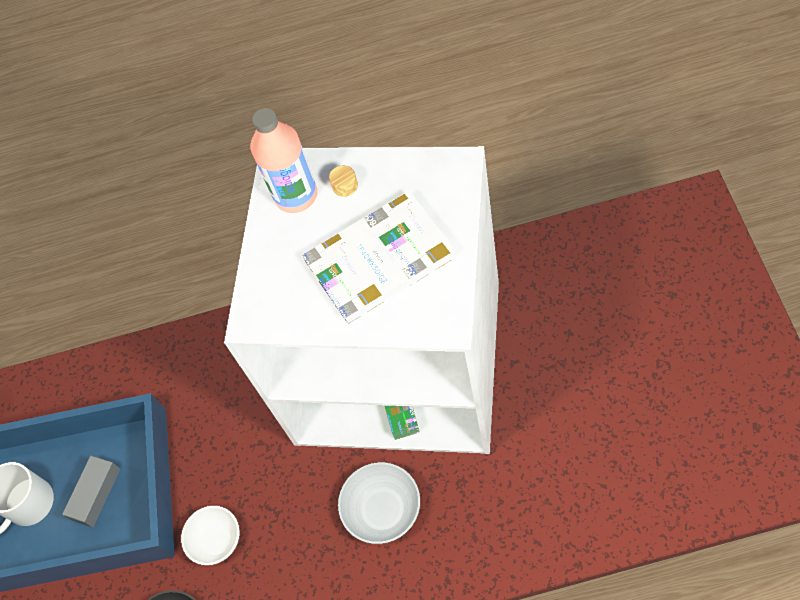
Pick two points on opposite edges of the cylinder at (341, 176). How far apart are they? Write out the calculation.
Actual span ≈ 4.4 cm
Edges: (338, 166), (348, 195)
Apparent span = √((348 − 338)² + (195 − 166)²) = 31 px
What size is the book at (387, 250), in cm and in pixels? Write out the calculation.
Actual span ≈ 17.0 cm
Edges: (325, 289), (433, 222)
Apparent span = √((433 − 325)² + (289 − 222)²) = 127 px
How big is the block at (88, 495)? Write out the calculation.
Actual span ≈ 10.8 cm
Edges: (77, 522), (105, 460)
Apparent span = √((105 − 77)² + (522 − 460)²) = 68 px
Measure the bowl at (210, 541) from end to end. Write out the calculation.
Actual span ≈ 9.1 cm
Edges: (210, 506), (210, 564)
Apparent span = 564 − 506 = 58 px
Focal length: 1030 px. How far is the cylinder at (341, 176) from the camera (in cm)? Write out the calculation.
Distance = focal length × actual span ÷ apparent span = 1030 × 4.4 ÷ 31 = 146.2 cm
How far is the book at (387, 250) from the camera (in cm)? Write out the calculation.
Distance = focal length × actual span ÷ apparent span = 1030 × 17.0 ÷ 127 = 137.9 cm
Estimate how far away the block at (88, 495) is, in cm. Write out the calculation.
Distance = focal length × actual span ÷ apparent span = 1030 × 10.8 ÷ 68 = 163.6 cm
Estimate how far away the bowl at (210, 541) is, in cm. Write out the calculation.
Distance = focal length × actual span ÷ apparent span = 1030 × 9.1 ÷ 58 = 161.6 cm
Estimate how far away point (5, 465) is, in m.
1.685
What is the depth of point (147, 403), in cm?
171.2
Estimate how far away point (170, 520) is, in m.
1.682
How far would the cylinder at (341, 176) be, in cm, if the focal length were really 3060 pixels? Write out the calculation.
Distance = focal length × actual span ÷ apparent span = 3060 × 4.4 ÷ 31 = 434.3 cm
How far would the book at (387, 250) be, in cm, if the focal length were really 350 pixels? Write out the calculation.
Distance = focal length × actual span ÷ apparent span = 350 × 17.0 ÷ 127 = 46.9 cm
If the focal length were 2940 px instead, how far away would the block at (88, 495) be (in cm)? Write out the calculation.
Distance = focal length × actual span ÷ apparent span = 2940 × 10.8 ÷ 68 = 466.9 cm
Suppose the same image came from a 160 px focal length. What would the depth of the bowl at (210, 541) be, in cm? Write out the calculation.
Distance = focal length × actual span ÷ apparent span = 160 × 9.1 ÷ 58 = 25.1 cm
